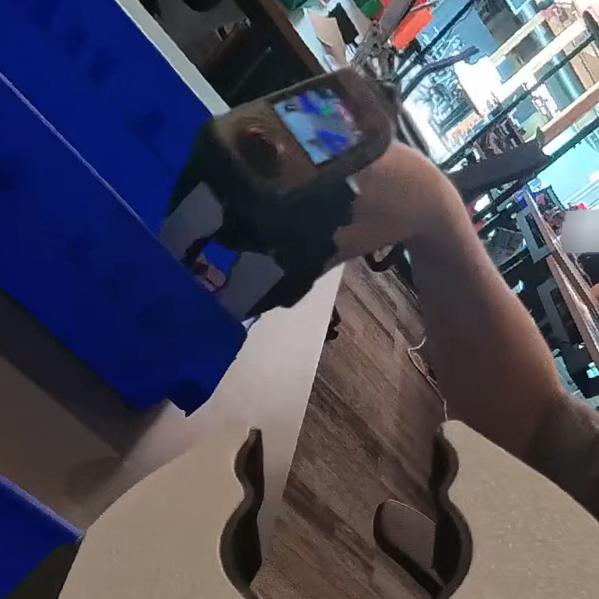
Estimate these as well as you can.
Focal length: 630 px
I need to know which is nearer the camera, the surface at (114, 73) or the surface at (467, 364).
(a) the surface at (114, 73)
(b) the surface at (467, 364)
b
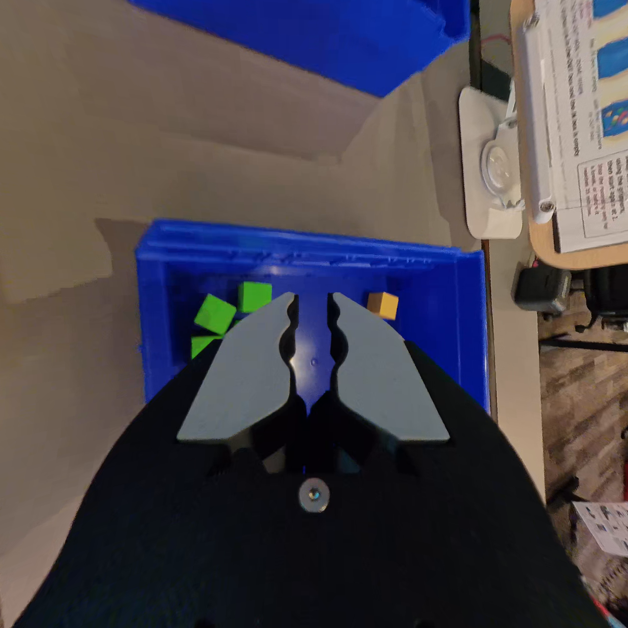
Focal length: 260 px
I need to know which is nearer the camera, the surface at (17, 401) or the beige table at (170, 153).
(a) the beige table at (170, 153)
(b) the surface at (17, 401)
b
